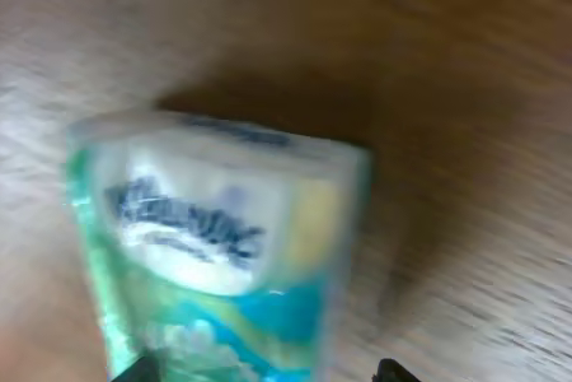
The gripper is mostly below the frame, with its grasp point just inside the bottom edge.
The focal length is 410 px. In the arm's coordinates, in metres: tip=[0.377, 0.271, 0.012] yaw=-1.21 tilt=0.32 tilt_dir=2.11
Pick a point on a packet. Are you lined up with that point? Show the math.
Packet: pixel (214, 199)
Where the gripper would land: (264, 379)
Error right in the image ≈ -0.007 m
Error up in the image ≈ 0.046 m
Image right, in the arm's axes = (cos(yaw), sin(yaw)) = (cos(-1.21), sin(-1.21)) = (0.353, -0.936)
Image up, in the arm's axes = (-sin(yaw), cos(yaw)) = (0.936, 0.353)
Move = error right × image right + error up × image up = -0.007 × (0.353, -0.936) + 0.046 × (0.936, 0.353) = (0.041, 0.023) m
Goal = tip + move = (0.377, 0.271) + (0.041, 0.023) = (0.418, 0.294) m
Length of the move = √(0.041² + 0.023²) = 0.047 m
Lined up (within 0.02 m)? 0.047 ≥ 0.02, so no
